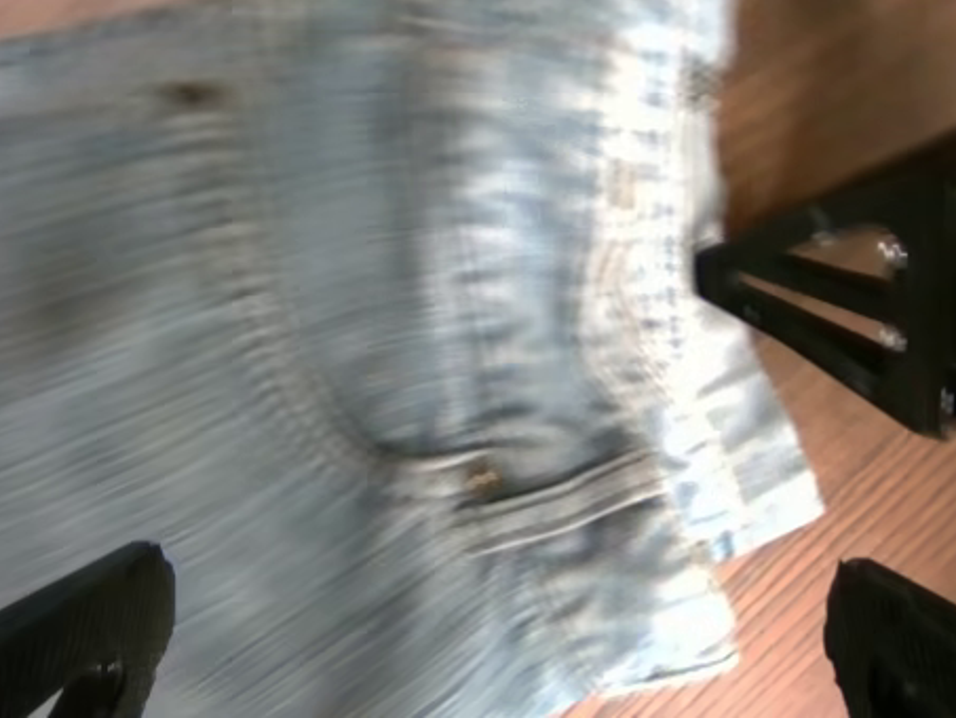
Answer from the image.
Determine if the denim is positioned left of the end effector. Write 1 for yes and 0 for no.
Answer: 1
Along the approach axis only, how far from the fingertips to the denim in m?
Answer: 0.110 metres
